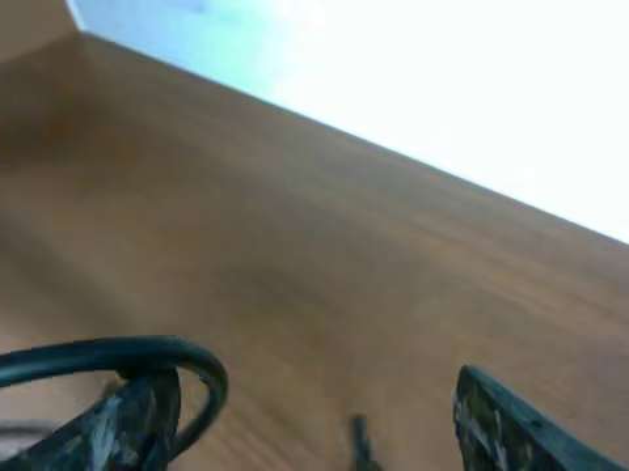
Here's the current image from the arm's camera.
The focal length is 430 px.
Point (598, 217) and point (338, 127): which of them is farther from the lens?
(a) point (338, 127)
(b) point (598, 217)
=> a
If I'm looking through this camera, how far away is point (219, 418)?
(a) 9.2 cm
(b) 4.6 cm
(c) 18.5 cm
(d) 37.0 cm
=> d
Is point (485, 241) further away from the camera than point (249, 347)?
(a) No
(b) Yes
=> b
is point (109, 346) more distant from the lens than point (612, 126)
(a) No
(b) Yes
=> a
